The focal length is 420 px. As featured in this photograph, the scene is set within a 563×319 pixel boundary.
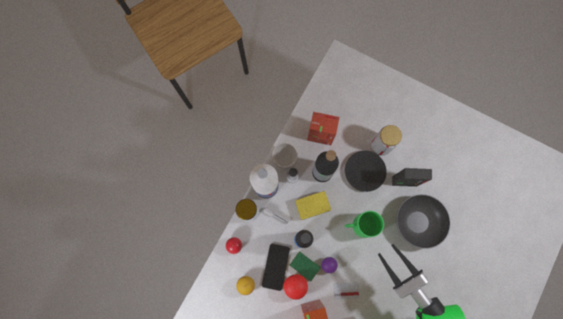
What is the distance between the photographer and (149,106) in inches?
94.35

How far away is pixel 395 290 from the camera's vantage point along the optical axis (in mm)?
1294

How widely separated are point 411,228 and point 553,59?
65.97 inches

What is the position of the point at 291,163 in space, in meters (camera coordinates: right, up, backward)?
(0.038, -0.013, -1.545)

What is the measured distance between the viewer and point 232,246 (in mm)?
1444

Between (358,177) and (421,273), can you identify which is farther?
(358,177)

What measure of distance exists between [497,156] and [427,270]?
50.0cm

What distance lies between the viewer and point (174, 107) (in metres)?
2.393

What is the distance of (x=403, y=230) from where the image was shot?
1.488 meters

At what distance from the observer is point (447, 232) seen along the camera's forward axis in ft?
4.730

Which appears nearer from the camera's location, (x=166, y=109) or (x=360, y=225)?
(x=360, y=225)

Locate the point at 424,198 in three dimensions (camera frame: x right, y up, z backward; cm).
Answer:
(50.8, -13.8, -148.8)

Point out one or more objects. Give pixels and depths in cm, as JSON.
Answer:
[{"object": "screwdriver", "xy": [273, 214], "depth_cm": 150.2}, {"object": "bottle", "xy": [303, 238], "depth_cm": 127.4}, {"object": "bowl", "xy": [423, 221], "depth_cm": 150.7}, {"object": "jar", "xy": [386, 139], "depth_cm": 142.1}]

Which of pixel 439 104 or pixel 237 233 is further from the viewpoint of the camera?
pixel 439 104

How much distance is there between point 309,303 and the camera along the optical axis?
4.662 feet

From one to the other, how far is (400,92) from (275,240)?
733mm

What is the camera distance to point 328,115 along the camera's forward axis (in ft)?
4.681

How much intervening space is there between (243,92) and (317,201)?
1.120 meters
